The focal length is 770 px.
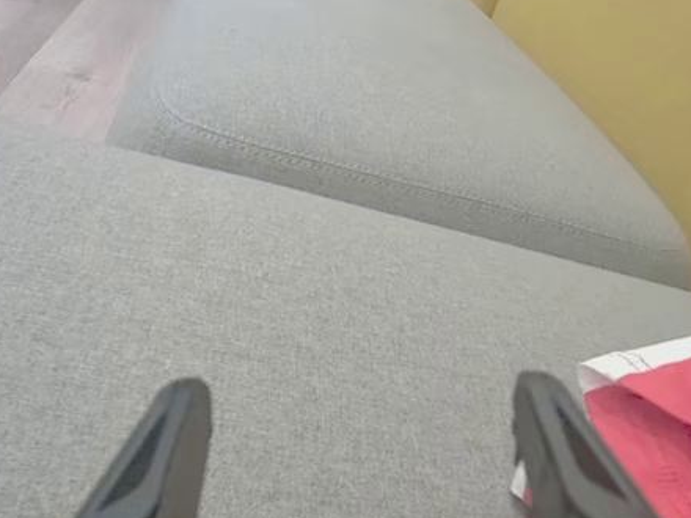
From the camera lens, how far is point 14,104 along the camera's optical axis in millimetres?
1350

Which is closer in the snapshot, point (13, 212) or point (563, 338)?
point (13, 212)

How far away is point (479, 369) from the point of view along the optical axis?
33.9 cm

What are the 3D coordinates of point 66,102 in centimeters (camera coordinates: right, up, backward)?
(-50.5, 28.1, -142.9)

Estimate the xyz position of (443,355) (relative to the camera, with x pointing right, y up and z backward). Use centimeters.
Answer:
(4.4, -4.3, -34.0)

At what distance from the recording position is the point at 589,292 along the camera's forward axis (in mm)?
461

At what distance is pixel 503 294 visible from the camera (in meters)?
0.417

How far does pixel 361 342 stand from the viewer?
0.332 meters

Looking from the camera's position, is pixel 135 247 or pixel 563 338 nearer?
pixel 135 247

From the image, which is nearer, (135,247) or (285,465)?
(285,465)

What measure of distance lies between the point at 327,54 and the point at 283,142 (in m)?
0.188

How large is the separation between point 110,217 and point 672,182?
70.6 cm

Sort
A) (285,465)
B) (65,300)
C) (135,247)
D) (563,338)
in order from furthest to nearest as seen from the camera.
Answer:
(563,338), (135,247), (65,300), (285,465)

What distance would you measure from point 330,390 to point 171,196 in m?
0.169

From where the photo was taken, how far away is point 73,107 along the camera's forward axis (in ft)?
4.640

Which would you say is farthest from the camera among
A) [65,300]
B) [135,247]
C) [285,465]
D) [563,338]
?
[563,338]

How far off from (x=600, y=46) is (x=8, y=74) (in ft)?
3.424

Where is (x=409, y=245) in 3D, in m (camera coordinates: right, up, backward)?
(0.037, 0.007, -0.444)

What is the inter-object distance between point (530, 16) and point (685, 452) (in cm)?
130.4

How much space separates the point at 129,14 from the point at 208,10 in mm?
1260

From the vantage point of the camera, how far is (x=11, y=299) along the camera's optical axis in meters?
0.294

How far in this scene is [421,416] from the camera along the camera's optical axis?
0.298 m

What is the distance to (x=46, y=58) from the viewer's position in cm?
157.4
